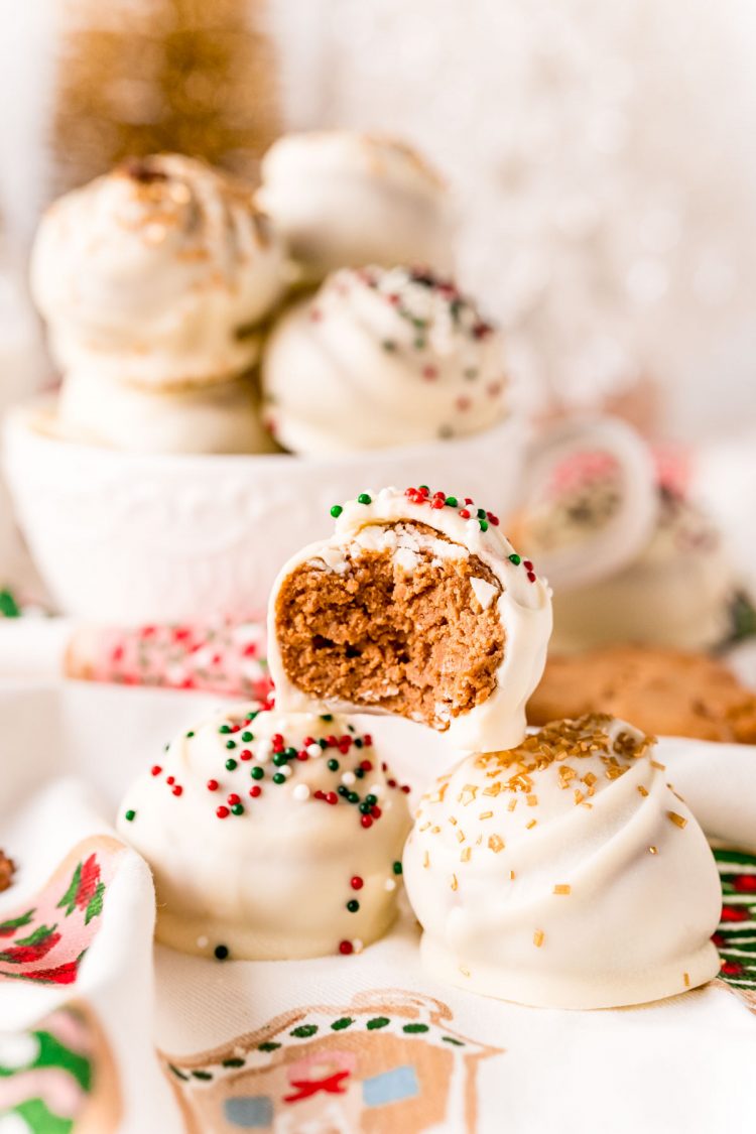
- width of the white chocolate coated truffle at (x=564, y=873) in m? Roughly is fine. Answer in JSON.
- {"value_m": 0.03}
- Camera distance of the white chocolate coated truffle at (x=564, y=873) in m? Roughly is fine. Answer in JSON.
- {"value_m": 0.20}
